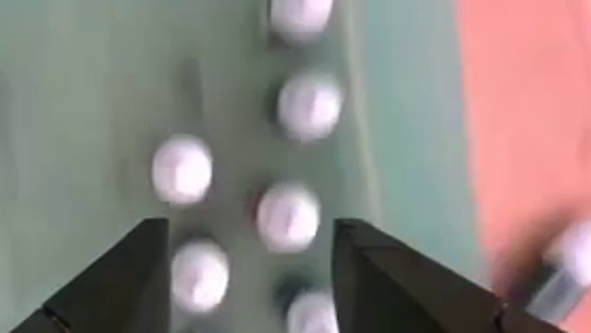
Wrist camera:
**Depth of the surface at (234, 293) from the viewer?
A. 0.241m B. 0.368m C. 0.562m**
A. 0.241m

**Depth of the surface at (212, 151) from the viewer?
A. 0.236m B. 0.565m C. 0.153m D. 0.365m**
A. 0.236m

**Depth of the surface at (528, 259) from the viewer?
A. 0.261m B. 0.548m C. 1.148m**
A. 0.261m

**Depth of the surface at (475, 172) from the viewer?
A. 0.119m B. 0.255m**
B. 0.255m

**Depth of the surface at (365, 121) from the viewer?
A. 0.246m B. 1.399m C. 0.439m D. 0.784m**
A. 0.246m

**Depth of the surface at (530, 228) from the viewer?
A. 0.384m B. 0.566m C. 0.261m**
C. 0.261m

**What depth would a depth sensor at the camera report for the surface at (202, 54)?
A. 0.498m B. 0.233m C. 2.262m D. 1.061m**
B. 0.233m

